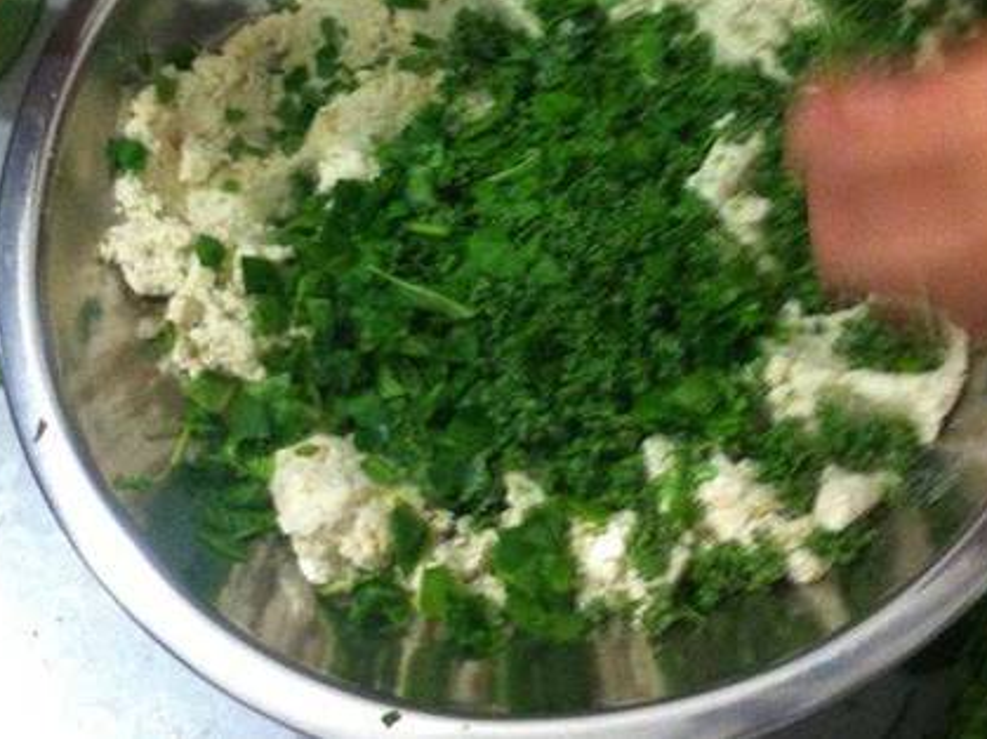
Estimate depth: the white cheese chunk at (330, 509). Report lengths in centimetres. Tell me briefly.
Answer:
The distance from the camera to the white cheese chunk at (330, 509) is 73.1cm.
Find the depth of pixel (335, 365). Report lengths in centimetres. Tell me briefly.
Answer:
Looking through the camera, pixel (335, 365) is about 75.2cm away.
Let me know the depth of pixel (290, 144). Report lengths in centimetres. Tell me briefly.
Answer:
The estimated depth of pixel (290, 144) from the camera is 79.2cm.
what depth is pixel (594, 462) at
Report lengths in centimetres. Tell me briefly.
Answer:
In camera coordinates, pixel (594, 462) has a depth of 73.4cm.
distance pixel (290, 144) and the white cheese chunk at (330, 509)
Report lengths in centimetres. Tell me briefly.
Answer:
The segment joining pixel (290, 144) and the white cheese chunk at (330, 509) has a length of 12.5cm.
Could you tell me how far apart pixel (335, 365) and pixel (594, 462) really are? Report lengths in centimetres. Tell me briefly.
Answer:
Taking depth into account, pixel (335, 365) and pixel (594, 462) are 8.5cm apart.
